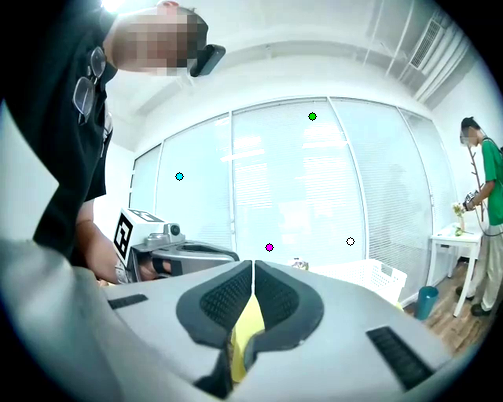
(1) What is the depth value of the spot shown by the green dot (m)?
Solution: Approximately 0.979 metres.
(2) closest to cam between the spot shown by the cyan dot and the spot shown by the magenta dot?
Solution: The spot shown by the magenta dot.
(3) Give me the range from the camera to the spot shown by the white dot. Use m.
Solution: Approximately 0.768 metres.
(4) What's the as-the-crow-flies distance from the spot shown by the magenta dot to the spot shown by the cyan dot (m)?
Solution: Approximately 1.221 metres.
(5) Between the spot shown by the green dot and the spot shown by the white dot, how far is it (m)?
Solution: Approximately 1.207 metres.
